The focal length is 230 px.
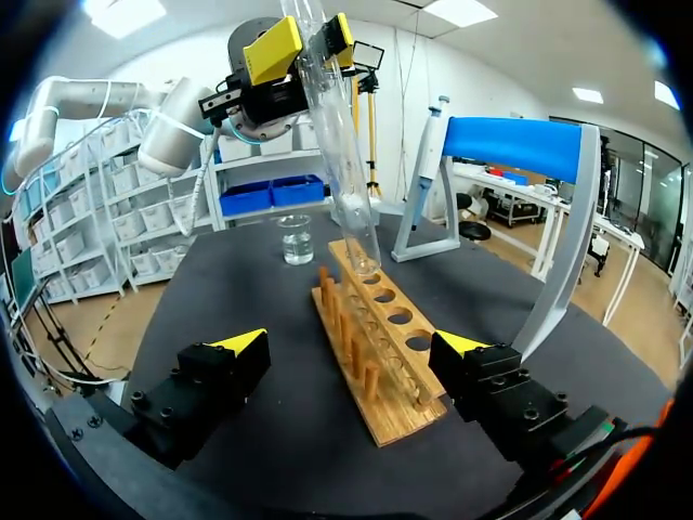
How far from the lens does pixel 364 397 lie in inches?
6.98

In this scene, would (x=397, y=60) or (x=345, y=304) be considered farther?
(x=397, y=60)

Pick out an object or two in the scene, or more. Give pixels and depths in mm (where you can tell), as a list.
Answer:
- clear glass test tube [337,163]
- pipette [429,147]: 308 mm
- clear beaker [293,238]
- blue-topped stand [519,141]: 193 mm

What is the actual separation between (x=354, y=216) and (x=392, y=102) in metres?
2.690

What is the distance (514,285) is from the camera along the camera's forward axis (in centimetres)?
32.9

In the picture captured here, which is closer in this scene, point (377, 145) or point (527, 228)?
point (377, 145)

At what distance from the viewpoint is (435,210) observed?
9.511 feet

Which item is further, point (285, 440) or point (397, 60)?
point (397, 60)

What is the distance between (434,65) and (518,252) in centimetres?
256.3

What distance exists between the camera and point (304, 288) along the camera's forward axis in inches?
14.40

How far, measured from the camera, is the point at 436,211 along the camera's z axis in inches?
114.55

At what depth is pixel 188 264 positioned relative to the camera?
0.449 meters

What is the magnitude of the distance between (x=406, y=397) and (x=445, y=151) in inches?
13.35

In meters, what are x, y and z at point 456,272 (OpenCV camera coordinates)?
(0.192, 0.036, 0.385)

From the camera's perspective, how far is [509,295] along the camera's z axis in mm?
308

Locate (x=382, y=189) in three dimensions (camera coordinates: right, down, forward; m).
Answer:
(0.367, -0.739, 2.573)

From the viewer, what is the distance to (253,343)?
0.361 feet

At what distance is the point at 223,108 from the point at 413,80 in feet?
9.614
